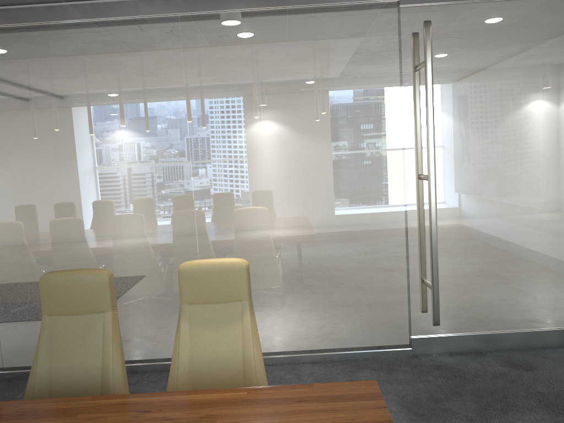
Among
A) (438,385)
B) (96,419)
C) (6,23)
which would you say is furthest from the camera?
(6,23)

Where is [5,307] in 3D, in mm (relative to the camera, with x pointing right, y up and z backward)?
(-2673, -923, -4717)

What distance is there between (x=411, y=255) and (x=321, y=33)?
2.24m

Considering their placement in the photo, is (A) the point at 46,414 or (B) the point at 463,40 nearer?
(A) the point at 46,414

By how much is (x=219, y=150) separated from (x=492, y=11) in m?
2.79

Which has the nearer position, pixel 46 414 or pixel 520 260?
pixel 46 414

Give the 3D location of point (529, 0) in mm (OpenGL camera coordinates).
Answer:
(2241, 1911, -4431)

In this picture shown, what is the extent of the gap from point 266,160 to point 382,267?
1.51 metres

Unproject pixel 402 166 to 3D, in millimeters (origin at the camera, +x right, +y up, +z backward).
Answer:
(1128, 419, -4559)

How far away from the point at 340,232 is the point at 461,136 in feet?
4.71

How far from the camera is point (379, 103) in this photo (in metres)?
4.50

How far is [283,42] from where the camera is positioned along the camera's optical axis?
4.44 meters

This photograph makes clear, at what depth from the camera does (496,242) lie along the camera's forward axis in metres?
4.66

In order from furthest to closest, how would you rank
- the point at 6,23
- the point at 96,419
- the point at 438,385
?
1. the point at 6,23
2. the point at 438,385
3. the point at 96,419

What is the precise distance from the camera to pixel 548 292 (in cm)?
472

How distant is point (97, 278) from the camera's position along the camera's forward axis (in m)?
2.87

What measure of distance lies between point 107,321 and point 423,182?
307cm

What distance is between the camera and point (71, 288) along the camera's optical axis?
9.41 ft

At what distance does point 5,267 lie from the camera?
4677 mm

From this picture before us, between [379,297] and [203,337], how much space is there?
2.27 meters

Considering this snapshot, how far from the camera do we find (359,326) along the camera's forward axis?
15.5 feet

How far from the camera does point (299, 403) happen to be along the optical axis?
2.18 metres

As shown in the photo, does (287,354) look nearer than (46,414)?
No
